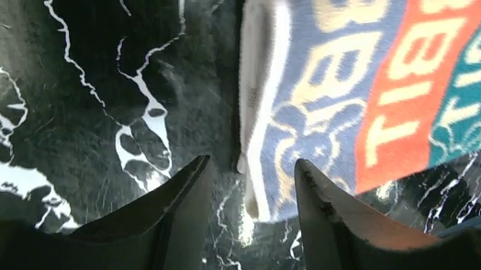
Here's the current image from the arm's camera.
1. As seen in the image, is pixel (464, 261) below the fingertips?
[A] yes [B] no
A
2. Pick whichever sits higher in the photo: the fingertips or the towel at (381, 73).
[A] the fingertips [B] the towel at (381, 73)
B
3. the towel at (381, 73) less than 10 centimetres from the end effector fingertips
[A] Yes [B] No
A
